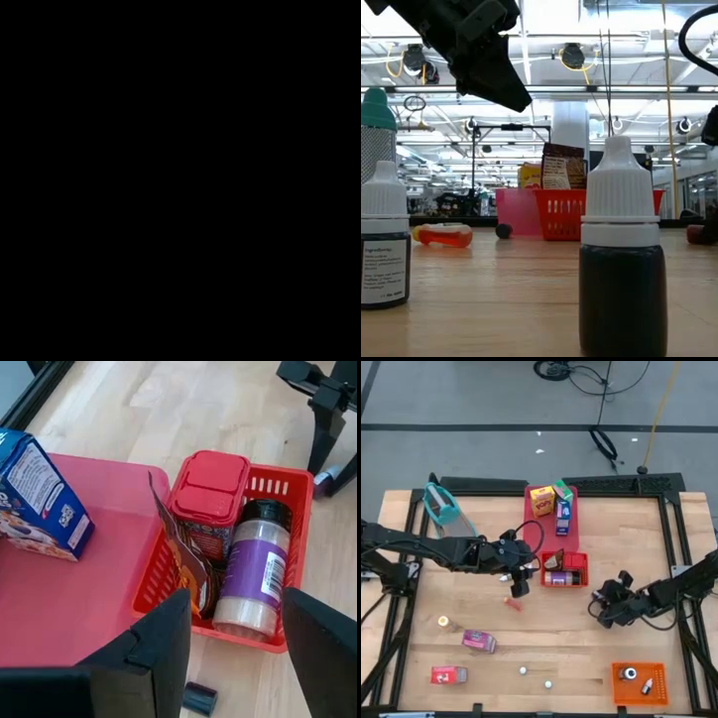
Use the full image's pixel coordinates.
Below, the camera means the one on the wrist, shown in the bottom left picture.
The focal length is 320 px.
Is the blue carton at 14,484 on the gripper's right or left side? Left
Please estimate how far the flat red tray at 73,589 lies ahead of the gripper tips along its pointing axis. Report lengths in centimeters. Approx. 16.9 centimeters
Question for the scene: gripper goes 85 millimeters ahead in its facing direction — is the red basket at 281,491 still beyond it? Yes
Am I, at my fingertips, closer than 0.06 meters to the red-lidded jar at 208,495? No
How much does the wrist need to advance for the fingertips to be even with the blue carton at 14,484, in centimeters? Approx. 12.5 centimeters
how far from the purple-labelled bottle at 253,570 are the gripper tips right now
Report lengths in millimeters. Approx. 133 millimeters
